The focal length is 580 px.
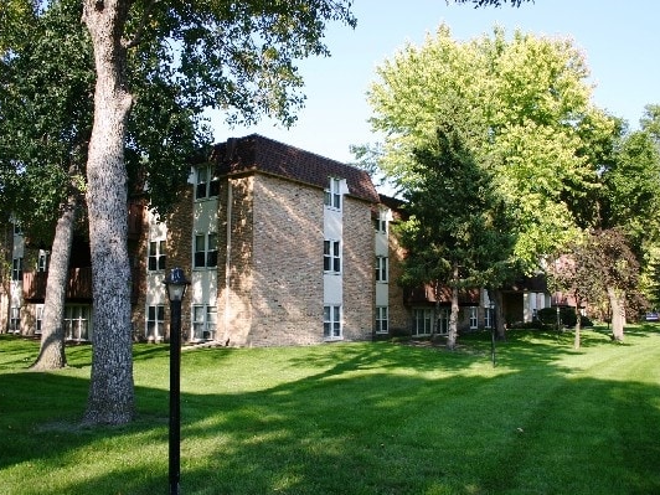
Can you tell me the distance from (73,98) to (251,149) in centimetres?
802

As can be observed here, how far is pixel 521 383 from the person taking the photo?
582 inches

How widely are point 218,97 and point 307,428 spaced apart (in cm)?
1527

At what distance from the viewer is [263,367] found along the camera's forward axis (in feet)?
63.2

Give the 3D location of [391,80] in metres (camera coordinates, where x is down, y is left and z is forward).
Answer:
(-9.56, -3.51, 32.91)

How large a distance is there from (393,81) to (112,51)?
24725mm

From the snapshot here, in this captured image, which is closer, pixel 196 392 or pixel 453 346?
pixel 196 392

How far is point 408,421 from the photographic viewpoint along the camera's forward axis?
31.8 ft

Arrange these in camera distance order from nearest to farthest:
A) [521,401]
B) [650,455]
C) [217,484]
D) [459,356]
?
[217,484]
[650,455]
[521,401]
[459,356]

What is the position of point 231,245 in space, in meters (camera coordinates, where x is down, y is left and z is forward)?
(-0.11, 4.39, 25.84)

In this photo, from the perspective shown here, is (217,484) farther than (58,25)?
No

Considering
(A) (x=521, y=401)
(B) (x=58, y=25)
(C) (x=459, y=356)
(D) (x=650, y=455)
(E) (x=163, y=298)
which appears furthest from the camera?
(E) (x=163, y=298)

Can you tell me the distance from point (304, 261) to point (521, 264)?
11.1 metres

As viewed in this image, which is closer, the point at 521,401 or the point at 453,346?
the point at 521,401

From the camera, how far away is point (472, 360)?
21837 mm

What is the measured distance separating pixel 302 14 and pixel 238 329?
14.0 metres

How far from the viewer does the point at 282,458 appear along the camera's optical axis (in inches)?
282

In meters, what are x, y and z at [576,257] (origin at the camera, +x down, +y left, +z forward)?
(0.45, -11.11, 25.85)

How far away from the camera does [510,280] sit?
33.2 m

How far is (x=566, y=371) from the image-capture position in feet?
59.1

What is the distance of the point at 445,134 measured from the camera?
25.6 m

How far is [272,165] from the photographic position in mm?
25993

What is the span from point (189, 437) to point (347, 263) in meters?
22.7
